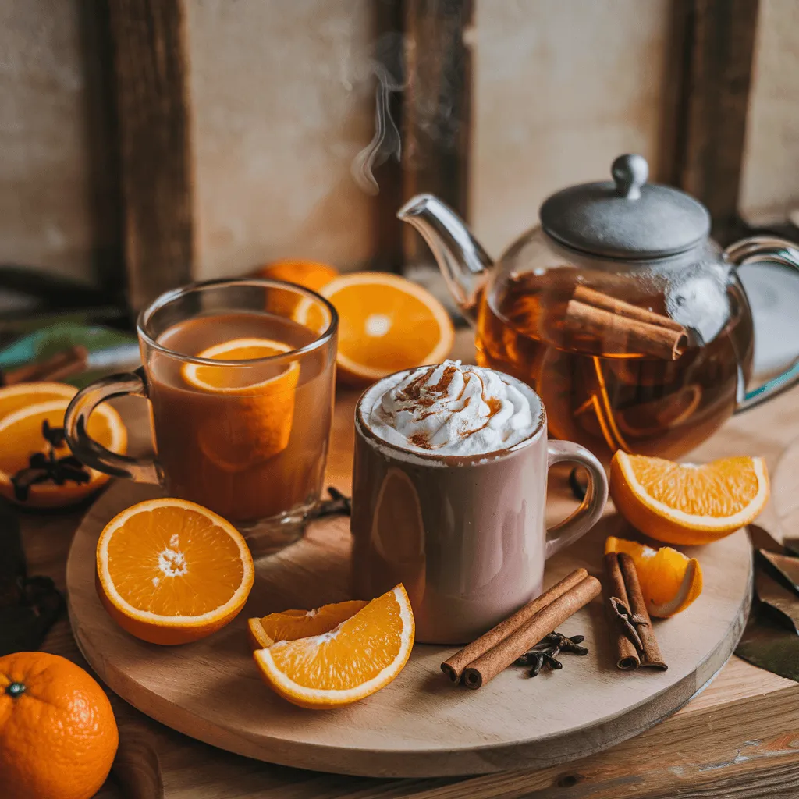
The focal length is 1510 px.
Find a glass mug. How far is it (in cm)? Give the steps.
Position in the image: (230, 403)
Edges: (232, 280), (254, 554)
Size in the image = sqrt((254 - 232)**2 + (554 - 280)**2) = 275 px
Real size ~ 12.2 cm
Distance from the camera = focal length * real size / size in the image = 1510 * 12.2 / 275 = 67.0 cm
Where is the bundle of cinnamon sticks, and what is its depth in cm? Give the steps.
Position in the image: (521, 631)
Edges: (451, 679), (594, 577)
Size in the image = sqrt((594 - 451)**2 + (679 - 577)**2) = 176 px
Real size ~ 7.3 cm
Distance from the camera = focal length * real size / size in the image = 1510 * 7.3 / 176 = 62.6 cm
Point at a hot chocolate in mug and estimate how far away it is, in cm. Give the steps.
Position in the image: (459, 495)
Edges: (452, 361), (464, 639)
Size in the image = sqrt((464 - 452)**2 + (639 - 361)**2) = 278 px
Real size ~ 11.3 cm
Distance from the camera = focal length * real size / size in the image = 1510 * 11.3 / 278 = 61.4 cm
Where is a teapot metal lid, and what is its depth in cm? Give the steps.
Position in the image: (626, 215)
Edges: (539, 212), (708, 219)
Size in the image = sqrt((708 - 539)**2 + (219 - 212)**2) = 169 px
Real size ~ 7.9 cm
Distance from the camera = focal length * real size / size in the image = 1510 * 7.9 / 169 = 70.6 cm
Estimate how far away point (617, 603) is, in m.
0.637
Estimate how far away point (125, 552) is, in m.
0.633
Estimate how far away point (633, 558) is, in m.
0.667
